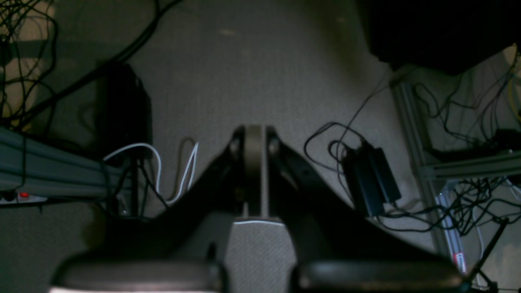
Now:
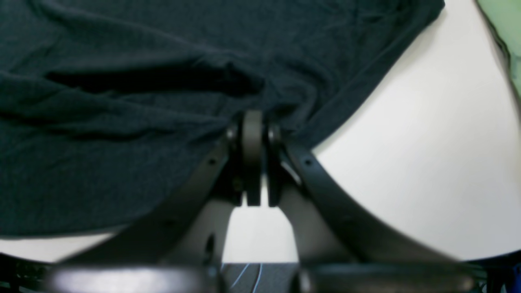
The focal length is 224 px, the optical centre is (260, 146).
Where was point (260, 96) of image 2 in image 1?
out of view
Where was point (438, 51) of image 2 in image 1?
out of view
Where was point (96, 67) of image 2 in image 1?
out of view
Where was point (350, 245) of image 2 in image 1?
on the gripper
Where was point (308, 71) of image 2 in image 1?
out of view
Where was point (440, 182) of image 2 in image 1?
out of view
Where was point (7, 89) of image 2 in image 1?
out of view
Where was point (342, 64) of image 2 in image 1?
out of view
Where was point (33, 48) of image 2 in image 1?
out of view
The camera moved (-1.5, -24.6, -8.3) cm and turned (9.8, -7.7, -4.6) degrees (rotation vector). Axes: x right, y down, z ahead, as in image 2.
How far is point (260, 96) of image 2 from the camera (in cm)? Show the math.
In image 1: out of view, so can't triangulate
Estimated depth ~ 17.6 cm
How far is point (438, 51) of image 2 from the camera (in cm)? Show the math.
In image 1: out of view, so can't triangulate
Estimated depth ~ 22.4 cm
